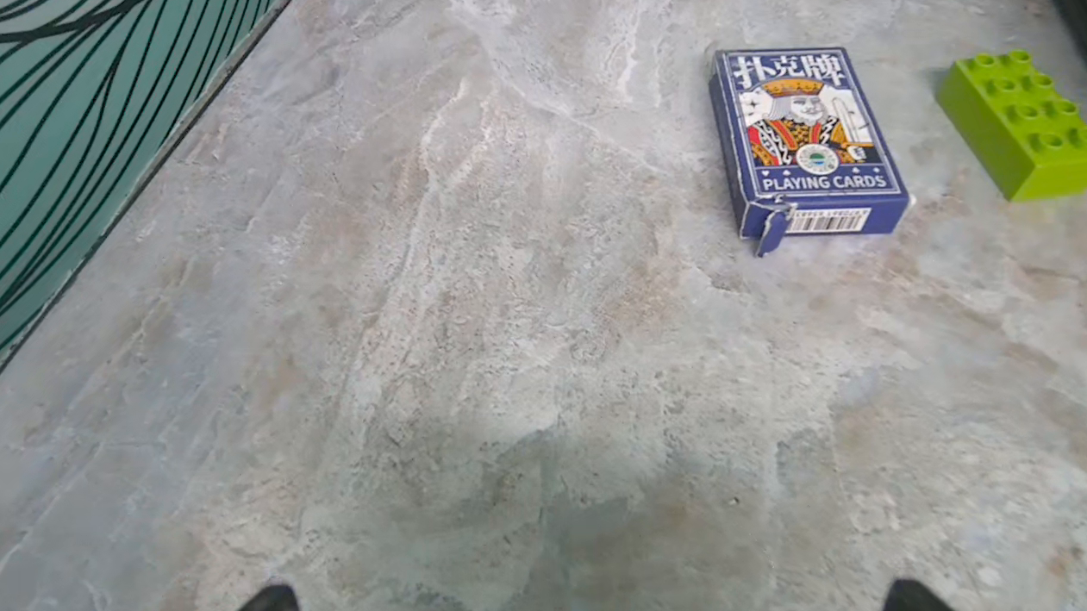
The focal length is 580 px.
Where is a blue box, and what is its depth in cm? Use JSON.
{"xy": [815, 180], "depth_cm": 22.3}
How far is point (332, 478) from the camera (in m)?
0.185
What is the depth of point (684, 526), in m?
0.171
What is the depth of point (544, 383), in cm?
20.0
